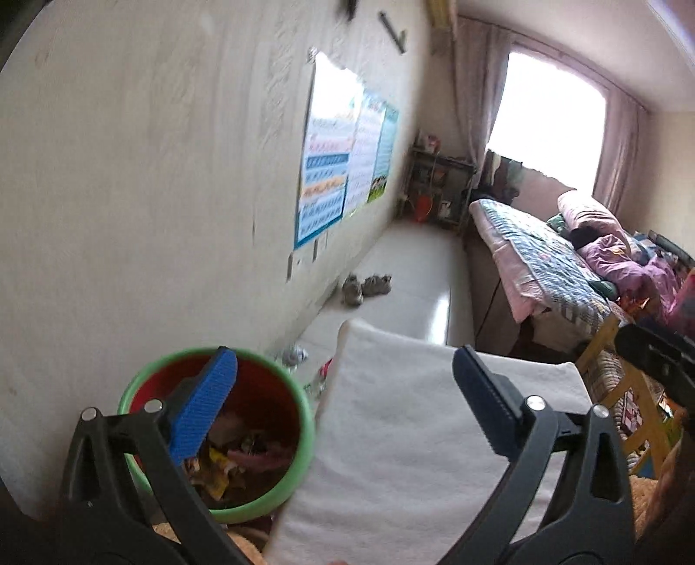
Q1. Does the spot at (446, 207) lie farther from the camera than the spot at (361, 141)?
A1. yes

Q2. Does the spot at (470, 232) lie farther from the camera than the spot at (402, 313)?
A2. yes

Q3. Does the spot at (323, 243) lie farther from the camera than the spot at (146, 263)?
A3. yes

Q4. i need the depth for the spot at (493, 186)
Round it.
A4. 243 cm

